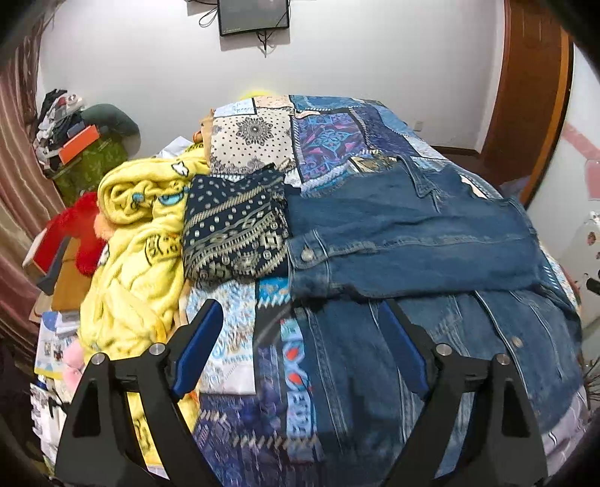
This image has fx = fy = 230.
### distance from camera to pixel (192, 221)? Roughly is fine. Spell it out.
Thirty-five centimetres.

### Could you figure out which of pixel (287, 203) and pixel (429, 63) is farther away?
Pixel (429, 63).

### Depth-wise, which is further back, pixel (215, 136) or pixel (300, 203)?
Pixel (215, 136).

